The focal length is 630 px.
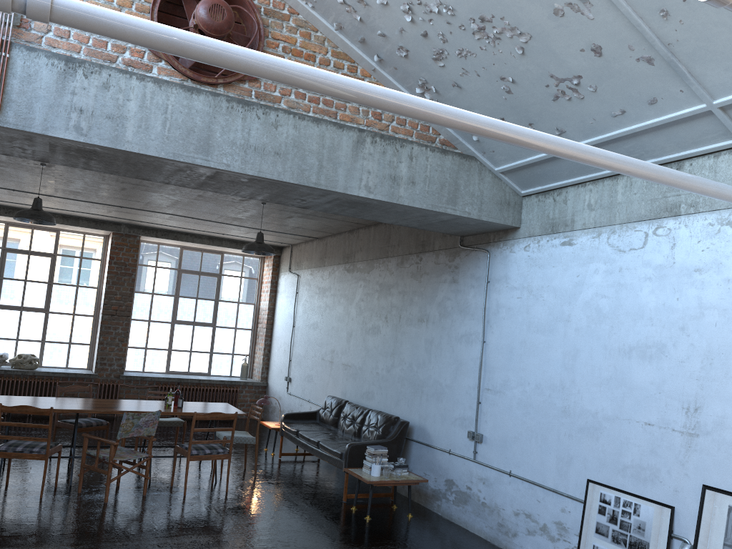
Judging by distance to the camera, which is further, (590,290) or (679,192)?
(590,290)

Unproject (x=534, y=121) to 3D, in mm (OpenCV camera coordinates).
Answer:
(1540, -1396, 5799)

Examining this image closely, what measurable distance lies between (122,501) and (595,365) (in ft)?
17.3

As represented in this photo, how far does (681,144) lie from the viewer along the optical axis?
5124 millimetres

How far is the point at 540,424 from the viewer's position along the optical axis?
20.9 ft

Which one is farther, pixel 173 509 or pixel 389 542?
pixel 173 509

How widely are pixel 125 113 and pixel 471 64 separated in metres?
2.96

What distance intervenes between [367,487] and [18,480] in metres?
4.35

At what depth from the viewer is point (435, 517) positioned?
7560 millimetres

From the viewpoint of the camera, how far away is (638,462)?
528cm

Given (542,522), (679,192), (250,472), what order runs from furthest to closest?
(250,472) > (542,522) > (679,192)

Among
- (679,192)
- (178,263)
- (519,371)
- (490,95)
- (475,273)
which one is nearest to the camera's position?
(679,192)

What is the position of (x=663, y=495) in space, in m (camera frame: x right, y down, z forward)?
(2.37, 1.76, 5.04)

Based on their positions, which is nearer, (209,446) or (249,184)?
(249,184)

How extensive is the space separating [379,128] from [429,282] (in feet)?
9.12

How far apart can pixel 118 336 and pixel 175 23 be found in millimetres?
8605

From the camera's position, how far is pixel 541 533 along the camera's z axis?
6.17m

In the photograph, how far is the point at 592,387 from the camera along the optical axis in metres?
5.82

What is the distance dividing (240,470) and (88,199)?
5.13 m

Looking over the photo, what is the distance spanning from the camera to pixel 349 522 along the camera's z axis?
7.05m

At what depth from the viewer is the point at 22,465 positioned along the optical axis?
27.2 ft

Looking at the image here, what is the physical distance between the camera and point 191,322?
14310 mm

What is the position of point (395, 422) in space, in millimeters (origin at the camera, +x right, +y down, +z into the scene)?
(392, 1949, 8369)
